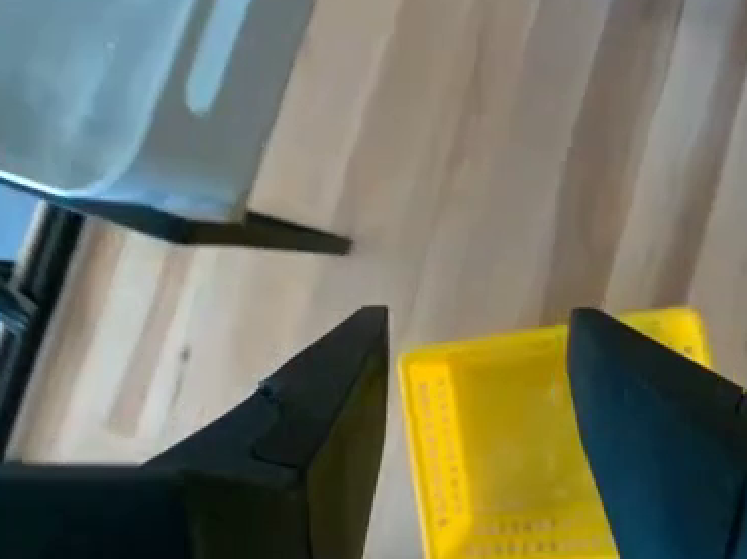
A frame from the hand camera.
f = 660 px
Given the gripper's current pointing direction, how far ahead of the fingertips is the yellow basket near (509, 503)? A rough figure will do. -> about 20 cm
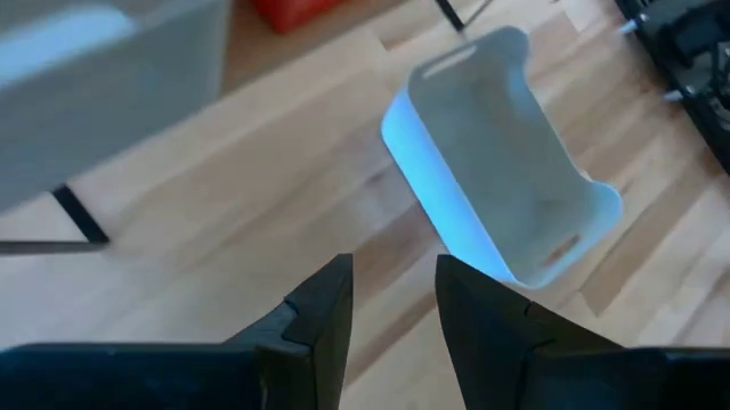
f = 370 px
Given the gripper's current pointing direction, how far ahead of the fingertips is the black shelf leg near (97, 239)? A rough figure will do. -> about 15 cm
